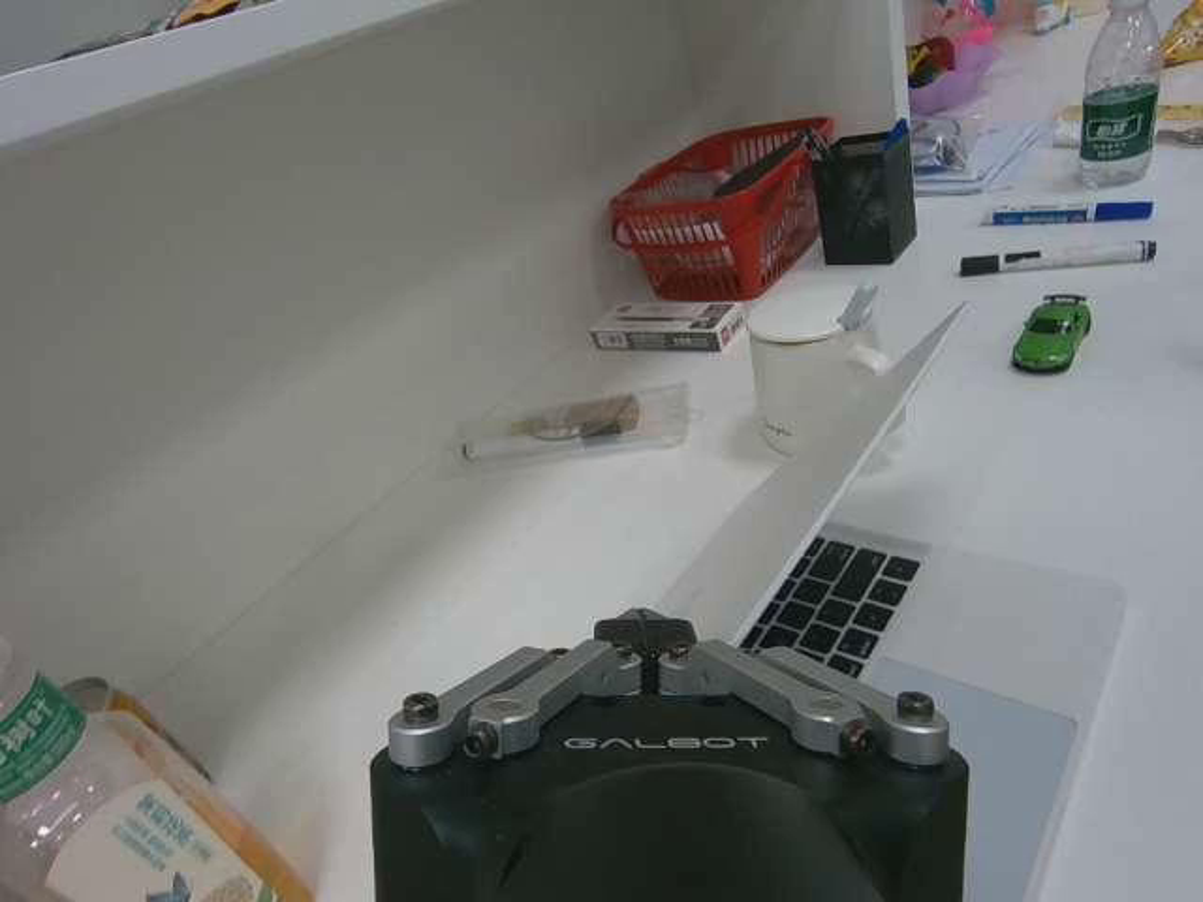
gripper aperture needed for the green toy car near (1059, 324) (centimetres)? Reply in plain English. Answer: Edge to edge, the green toy car near (1059, 324) spans 4.1 cm.
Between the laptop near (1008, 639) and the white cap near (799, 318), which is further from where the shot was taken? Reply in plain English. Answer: Of the white cap near (799, 318) and the laptop near (1008, 639), the camera is farther from the white cap.
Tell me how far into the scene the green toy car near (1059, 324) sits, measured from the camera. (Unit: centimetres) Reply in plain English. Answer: From where the picture was taken, the green toy car near (1059, 324) is about 53.1 cm away.
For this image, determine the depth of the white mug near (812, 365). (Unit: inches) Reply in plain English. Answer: The camera is separated from the white mug near (812, 365) by 18.8 in.
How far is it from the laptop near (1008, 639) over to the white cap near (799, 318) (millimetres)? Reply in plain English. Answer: The estimated distance from the white cap near (799, 318) to the laptop near (1008, 639) is 236 mm.
